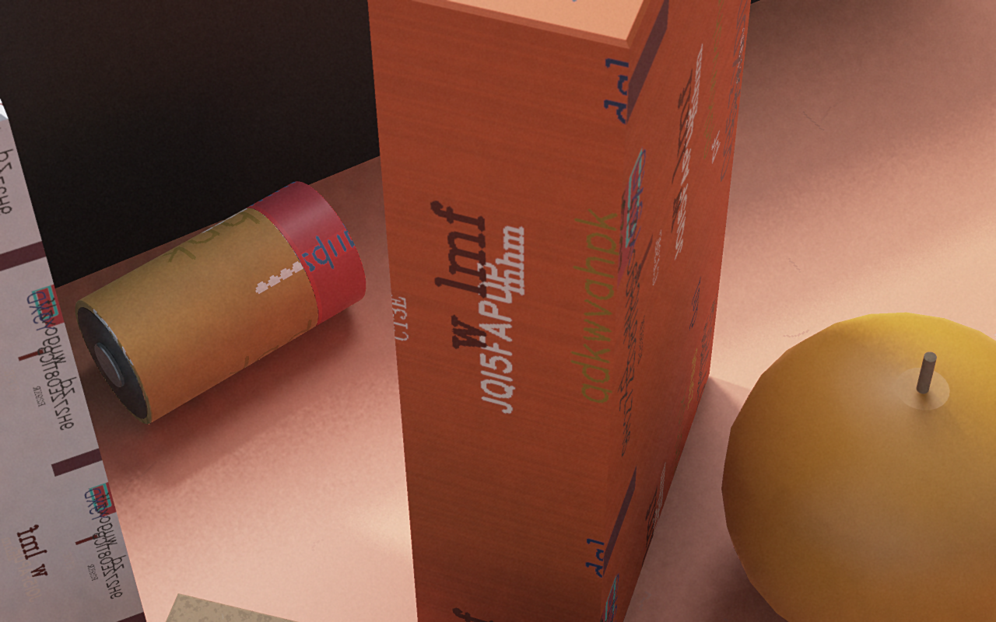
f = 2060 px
The estimated distance from the point at column 114, row 139 to the battery located at column 221, row 301 is 50 mm.
Looking through the camera, the battery located at column 221, row 301 is about 472 mm away.
Seen from the camera, the point at column 26, row 124 lies further off than the point at column 792, row 431 by about 62 mm.
Measured from the camera, the point at column 114, row 139 is 489 mm away.
